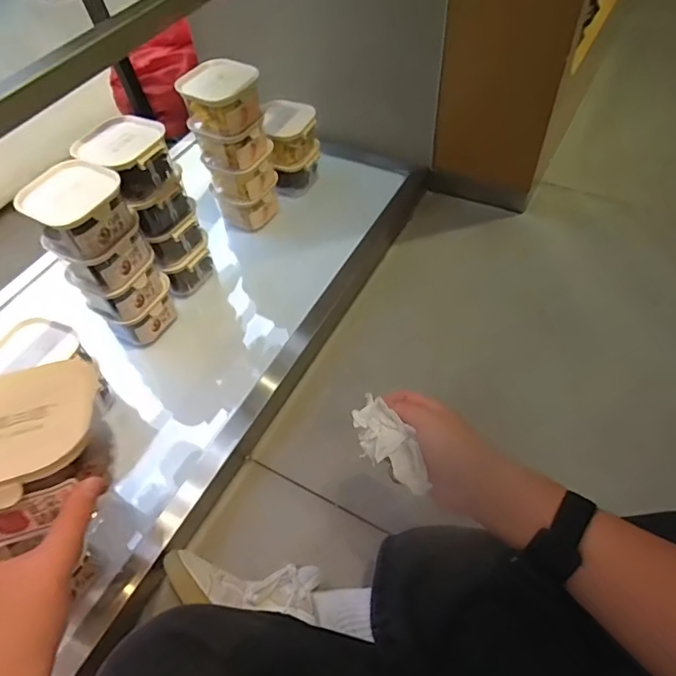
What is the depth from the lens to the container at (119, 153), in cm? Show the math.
Edges: (86, 162), (159, 122)
Real span across the line of sight ≈ 11.7 cm
Span in pixels = sqrt((159 - 86)^2 + (162 - 122)^2) = 83 px
Focal length ≈ 510 px
Distance from the camera = focal length * real span / span in pixels = 510 * 11.7 / 83 = 71.9 cm
